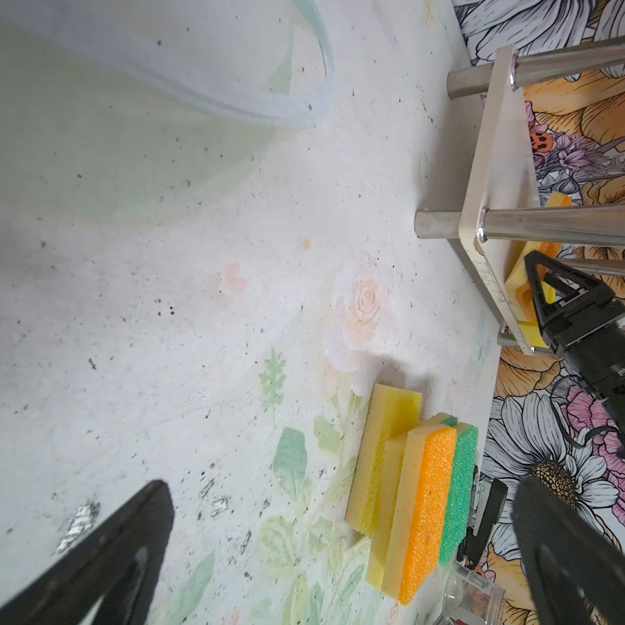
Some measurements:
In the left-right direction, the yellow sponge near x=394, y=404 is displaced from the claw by 41 millimetres right.
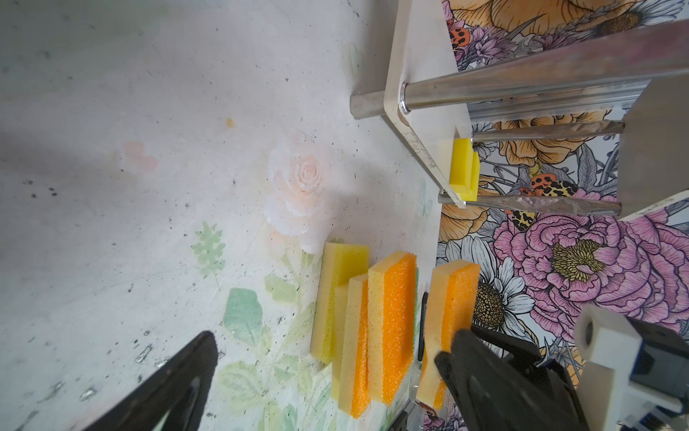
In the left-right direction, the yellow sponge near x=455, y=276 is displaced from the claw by 99 millimetres right.
